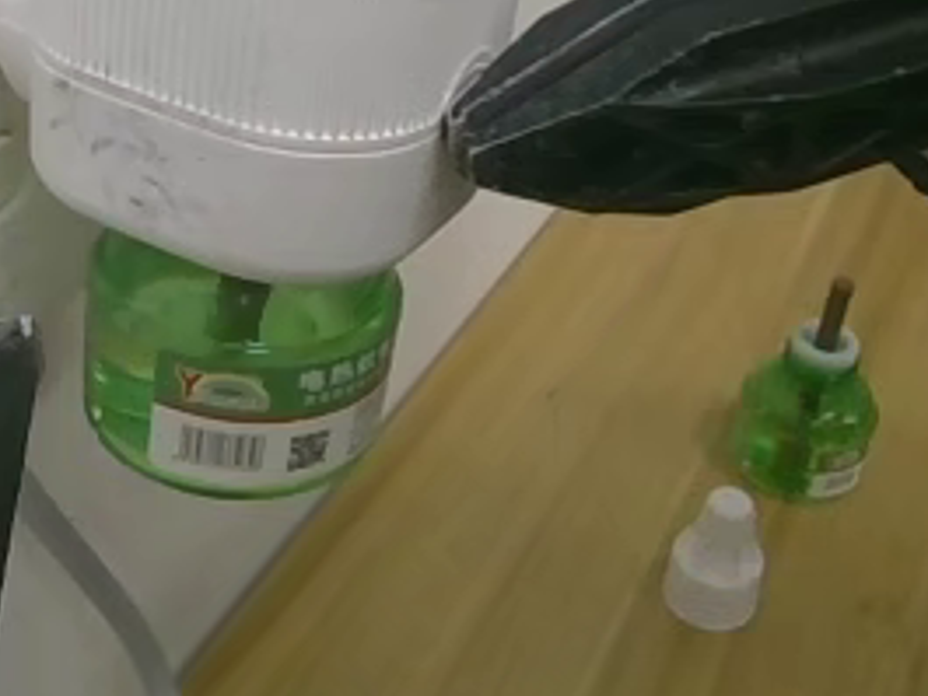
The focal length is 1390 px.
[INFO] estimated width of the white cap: 25 millimetres.
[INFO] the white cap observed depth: 373 millimetres.
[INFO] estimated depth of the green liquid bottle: 174 millimetres.
